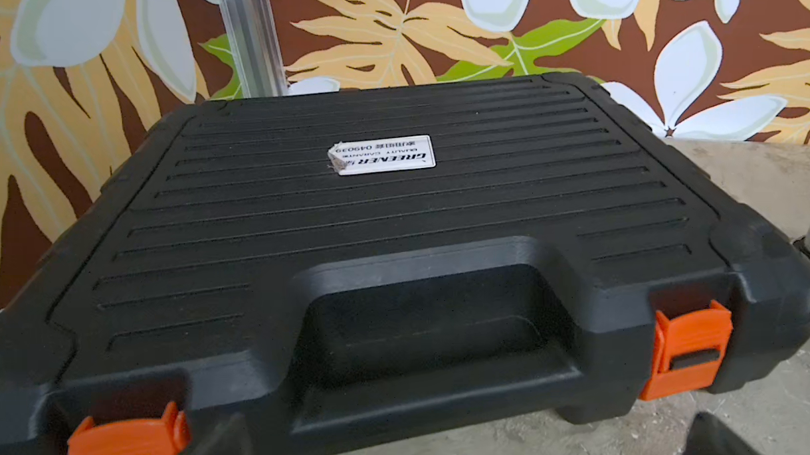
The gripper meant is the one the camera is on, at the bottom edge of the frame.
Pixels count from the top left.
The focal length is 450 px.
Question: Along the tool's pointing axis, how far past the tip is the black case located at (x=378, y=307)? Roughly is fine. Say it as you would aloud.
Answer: Ten centimetres

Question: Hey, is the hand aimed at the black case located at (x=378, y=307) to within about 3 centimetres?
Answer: No

